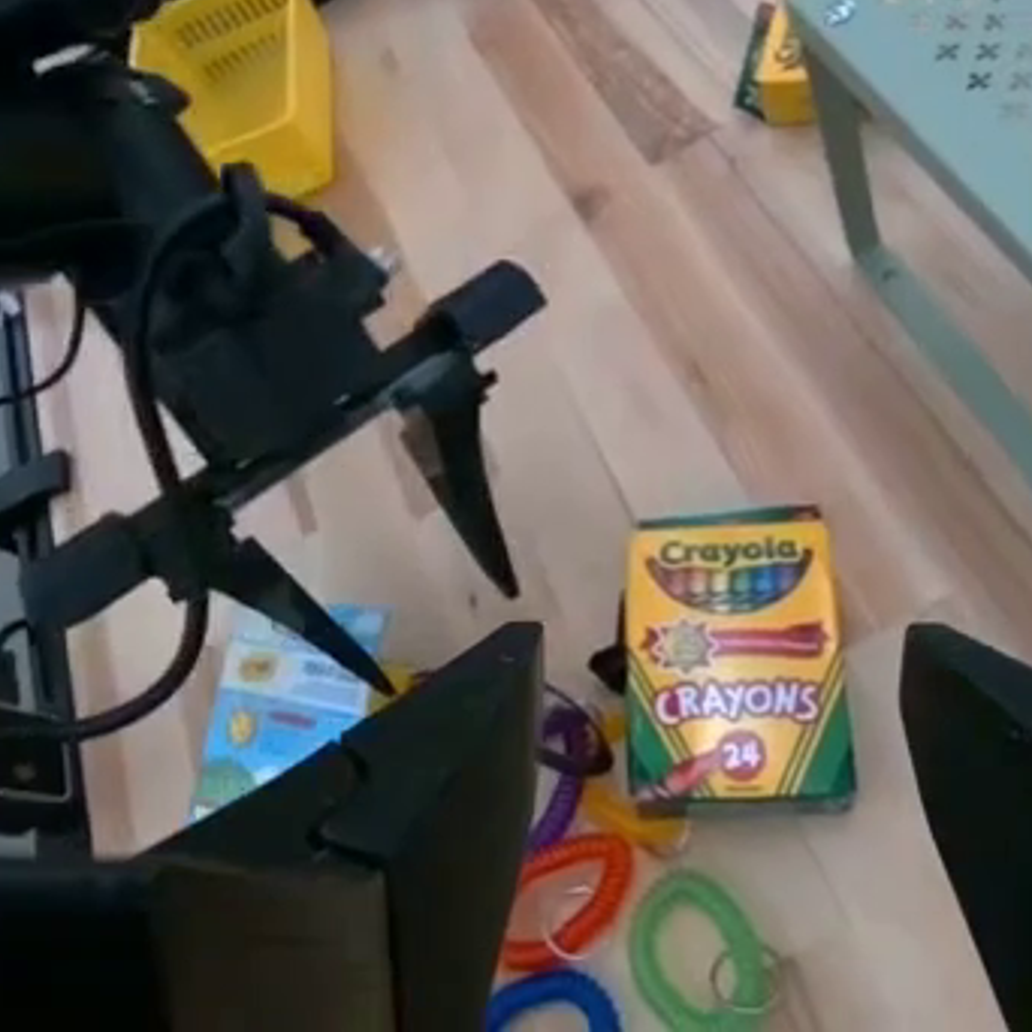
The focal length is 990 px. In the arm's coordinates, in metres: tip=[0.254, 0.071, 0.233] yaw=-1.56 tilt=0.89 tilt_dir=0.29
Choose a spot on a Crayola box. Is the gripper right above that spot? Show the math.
Crayola box: pixel (740, 725)
Going straight down, the gripper lands at: (909, 893)
Offset right in the image ≈ -0.044 m
Offset up in the image ≈ 0.048 m
Image right, in the arm's axes = (cos(yaw), sin(yaw)) = (cos(-1.56), sin(-1.56)) = (0.011, -1.000)
Image up, in the arm's axes = (-sin(yaw), cos(yaw)) = (1.000, 0.011)
Move = offset right × image right + offset up × image up = -0.044 × (0.011, -1.000) + 0.048 × (1.000, 0.011) = (0.048, 0.045) m
Goal = tip + move = (0.254, 0.071) + (0.048, 0.045) = (0.302, 0.116) m
Length of the move = √(0.048² + 0.045²) = 0.066 m
Lined up (within 0.02 m)? 0.066 ≥ 0.02, so no
